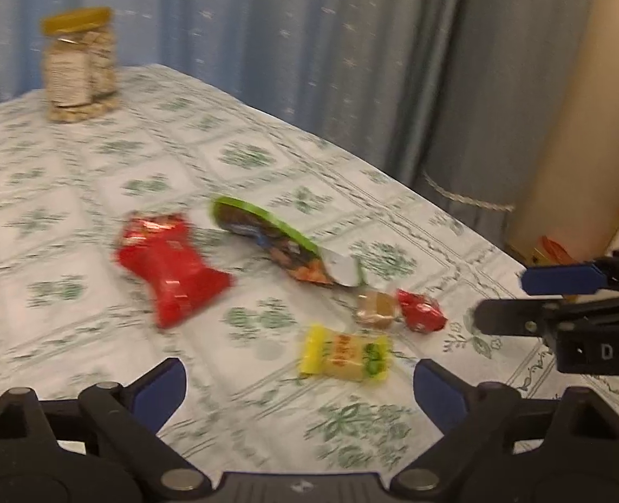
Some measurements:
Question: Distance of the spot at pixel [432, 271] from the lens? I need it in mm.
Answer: 282 mm

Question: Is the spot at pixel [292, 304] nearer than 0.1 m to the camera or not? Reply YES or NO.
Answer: NO

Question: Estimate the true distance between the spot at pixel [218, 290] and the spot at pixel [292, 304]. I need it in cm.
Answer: 4.5 cm

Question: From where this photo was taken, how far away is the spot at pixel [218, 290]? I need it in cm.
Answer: 22.6 cm

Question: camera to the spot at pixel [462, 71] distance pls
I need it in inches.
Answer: 42.4 in

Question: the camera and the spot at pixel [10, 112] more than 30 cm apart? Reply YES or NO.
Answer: YES

